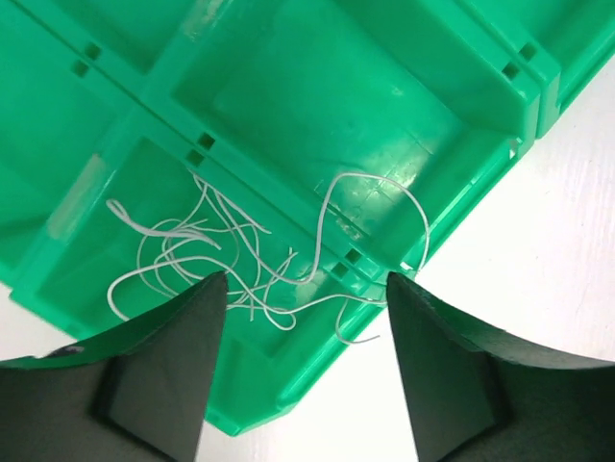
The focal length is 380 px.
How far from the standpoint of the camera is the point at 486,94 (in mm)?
185

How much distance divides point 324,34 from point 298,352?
20.2 cm

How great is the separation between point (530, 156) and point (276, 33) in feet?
0.60

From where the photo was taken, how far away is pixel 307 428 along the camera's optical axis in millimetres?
298

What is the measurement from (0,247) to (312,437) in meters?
0.25

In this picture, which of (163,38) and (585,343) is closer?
(163,38)

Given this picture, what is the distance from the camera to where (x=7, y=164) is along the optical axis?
0.25m

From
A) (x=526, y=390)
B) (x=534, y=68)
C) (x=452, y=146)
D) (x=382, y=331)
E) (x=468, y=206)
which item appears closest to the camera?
(x=526, y=390)

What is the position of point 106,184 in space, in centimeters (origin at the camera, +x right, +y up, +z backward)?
(-9.6, 2.5, -17.6)

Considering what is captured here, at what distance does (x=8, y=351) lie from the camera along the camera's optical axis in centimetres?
28.5

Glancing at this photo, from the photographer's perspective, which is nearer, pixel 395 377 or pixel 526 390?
pixel 526 390

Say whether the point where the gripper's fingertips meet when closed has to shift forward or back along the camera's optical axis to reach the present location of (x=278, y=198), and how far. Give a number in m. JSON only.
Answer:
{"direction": "forward", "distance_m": 0.029}

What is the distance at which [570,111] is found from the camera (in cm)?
24.1

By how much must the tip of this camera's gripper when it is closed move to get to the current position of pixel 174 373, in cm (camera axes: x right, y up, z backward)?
(-3.2, -1.7, 5.6)

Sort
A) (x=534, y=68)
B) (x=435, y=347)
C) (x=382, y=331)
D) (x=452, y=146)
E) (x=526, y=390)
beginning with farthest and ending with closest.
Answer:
(x=382, y=331) > (x=452, y=146) > (x=534, y=68) > (x=435, y=347) > (x=526, y=390)

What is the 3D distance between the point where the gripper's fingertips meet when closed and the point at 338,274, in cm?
4.3

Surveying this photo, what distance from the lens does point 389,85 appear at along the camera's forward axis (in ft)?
0.77

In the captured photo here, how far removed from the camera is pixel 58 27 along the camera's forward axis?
16.3 centimetres

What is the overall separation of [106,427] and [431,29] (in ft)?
0.62

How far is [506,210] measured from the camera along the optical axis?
0.26 metres

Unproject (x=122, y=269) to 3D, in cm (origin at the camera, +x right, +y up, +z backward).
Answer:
(-12.4, -2.1, -24.9)

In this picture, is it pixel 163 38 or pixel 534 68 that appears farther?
pixel 163 38

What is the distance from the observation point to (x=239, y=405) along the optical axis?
0.23m

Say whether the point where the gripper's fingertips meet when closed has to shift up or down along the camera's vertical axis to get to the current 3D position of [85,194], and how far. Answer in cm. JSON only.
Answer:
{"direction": "up", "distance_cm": 3.7}

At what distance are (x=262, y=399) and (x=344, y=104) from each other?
0.20m

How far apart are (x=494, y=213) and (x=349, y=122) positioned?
0.12 m

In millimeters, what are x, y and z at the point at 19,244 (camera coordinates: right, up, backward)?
(-159, -4, -204)
